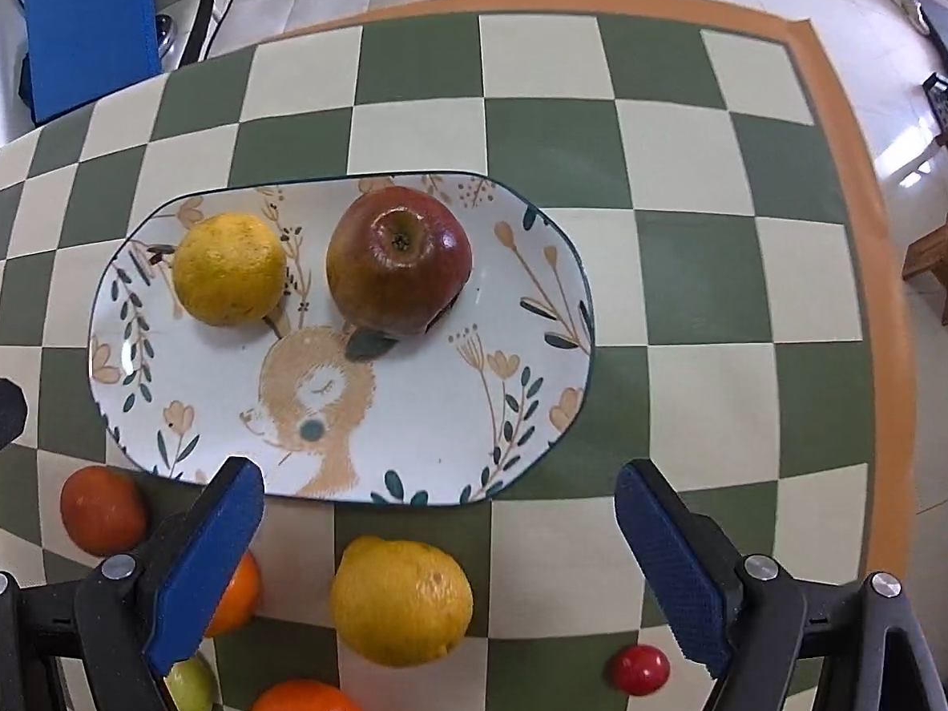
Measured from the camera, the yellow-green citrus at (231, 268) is 20.4 centimeters away.
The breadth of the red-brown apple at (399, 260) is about 5.7 centimeters.
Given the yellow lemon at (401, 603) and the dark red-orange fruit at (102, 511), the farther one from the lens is the dark red-orange fruit.
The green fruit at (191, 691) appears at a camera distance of 18.8 centimeters.
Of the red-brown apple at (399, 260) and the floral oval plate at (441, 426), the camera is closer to the red-brown apple.
